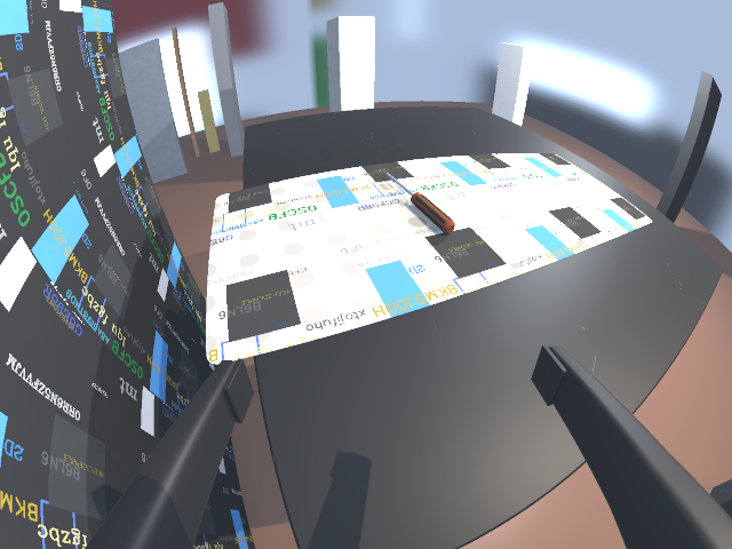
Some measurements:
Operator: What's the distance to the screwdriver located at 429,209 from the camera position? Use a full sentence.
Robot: Seen from the camera, the screwdriver located at 429,209 lies at a depth of 32.2 cm.
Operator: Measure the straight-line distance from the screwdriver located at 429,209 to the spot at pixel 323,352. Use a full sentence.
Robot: The 3D distance between the screwdriver located at 429,209 and the spot at pixel 323,352 comes to 19.8 cm.
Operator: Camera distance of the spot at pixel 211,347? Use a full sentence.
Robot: The estimated depth of the spot at pixel 211,347 from the camera is 20.8 cm.
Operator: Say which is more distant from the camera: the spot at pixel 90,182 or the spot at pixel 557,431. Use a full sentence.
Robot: When the spot at pixel 90,182 and the spot at pixel 557,431 are compared by camera distance, the farther is the spot at pixel 90,182.
